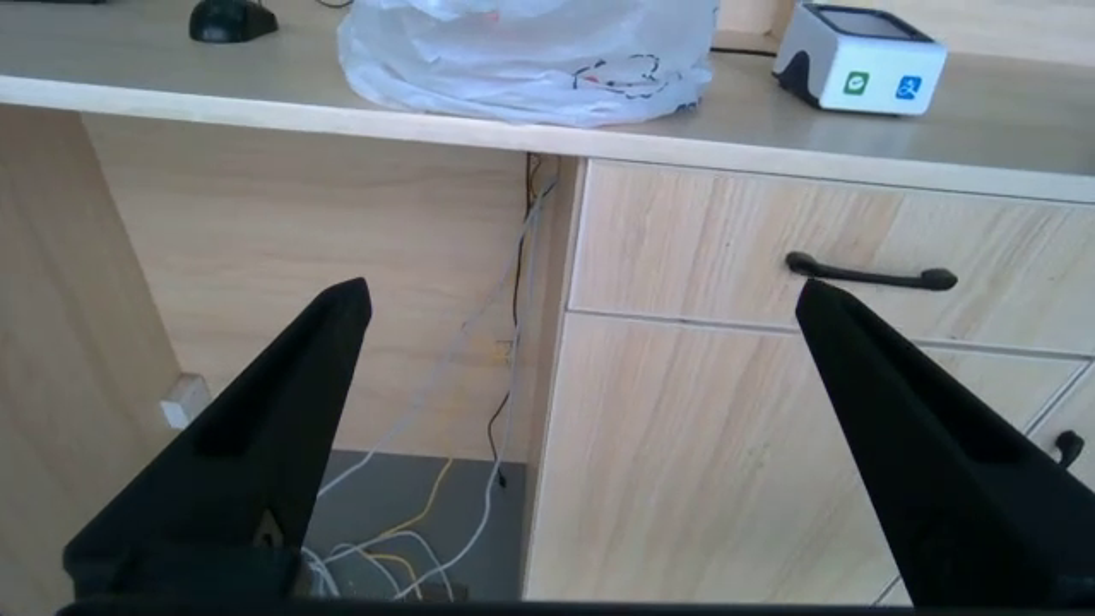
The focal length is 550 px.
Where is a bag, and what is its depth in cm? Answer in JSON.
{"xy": [575, 62], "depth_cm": 32.6}
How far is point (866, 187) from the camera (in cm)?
36.9
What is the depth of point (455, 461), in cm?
120.5
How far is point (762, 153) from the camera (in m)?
0.35
